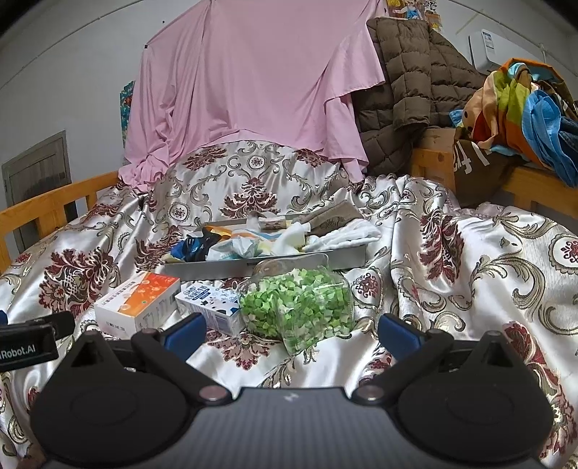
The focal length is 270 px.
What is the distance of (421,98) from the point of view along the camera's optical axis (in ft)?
2.058

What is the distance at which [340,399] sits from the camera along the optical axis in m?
0.053

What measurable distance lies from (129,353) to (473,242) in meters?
0.393

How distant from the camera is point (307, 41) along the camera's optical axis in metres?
0.991

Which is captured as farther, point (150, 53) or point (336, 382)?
point (150, 53)

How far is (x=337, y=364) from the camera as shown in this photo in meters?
0.256

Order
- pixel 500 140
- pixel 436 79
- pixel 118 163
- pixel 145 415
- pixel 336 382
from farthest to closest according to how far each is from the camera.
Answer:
pixel 118 163, pixel 436 79, pixel 500 140, pixel 336 382, pixel 145 415

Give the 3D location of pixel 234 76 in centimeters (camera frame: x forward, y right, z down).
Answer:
(103.1, -26.9, -81.0)

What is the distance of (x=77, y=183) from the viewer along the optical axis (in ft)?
2.128

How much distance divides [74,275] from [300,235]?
1.368 feet

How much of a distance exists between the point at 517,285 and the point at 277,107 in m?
1.165

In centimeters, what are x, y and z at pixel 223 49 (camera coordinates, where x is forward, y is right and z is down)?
(98.4, -32.8, -96.7)

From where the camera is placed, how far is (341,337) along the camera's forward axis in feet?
0.939

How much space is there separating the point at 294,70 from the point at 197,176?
0.729 meters

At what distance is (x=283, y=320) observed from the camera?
0.296 m

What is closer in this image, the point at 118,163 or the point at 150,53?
the point at 150,53

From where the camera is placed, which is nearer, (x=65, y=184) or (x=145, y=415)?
(x=145, y=415)

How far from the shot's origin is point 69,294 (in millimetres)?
321

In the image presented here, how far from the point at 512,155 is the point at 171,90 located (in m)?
1.379

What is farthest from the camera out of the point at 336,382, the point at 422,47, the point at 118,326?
the point at 422,47

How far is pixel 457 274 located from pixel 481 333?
0.147m

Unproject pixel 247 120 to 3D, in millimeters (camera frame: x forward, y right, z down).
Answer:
(1085, -201, -583)

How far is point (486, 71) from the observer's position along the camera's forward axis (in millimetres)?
1004
